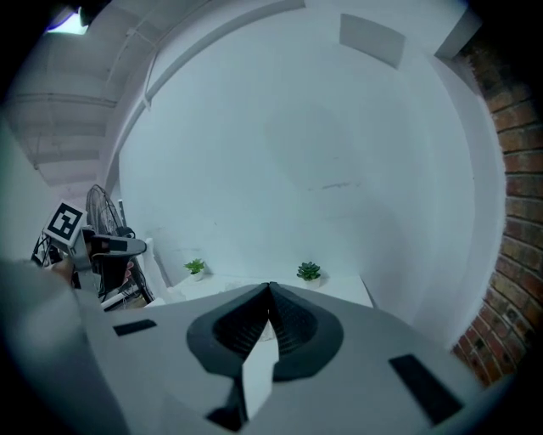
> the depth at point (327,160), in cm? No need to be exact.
About 33 cm.
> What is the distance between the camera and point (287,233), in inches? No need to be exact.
16 in or so.
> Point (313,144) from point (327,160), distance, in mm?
It's about 62 mm.
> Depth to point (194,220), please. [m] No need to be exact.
Roughly 0.54 m from the viewpoint.
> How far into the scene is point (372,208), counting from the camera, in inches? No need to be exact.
I'd estimate 12 in.
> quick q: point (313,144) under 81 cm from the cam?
Yes
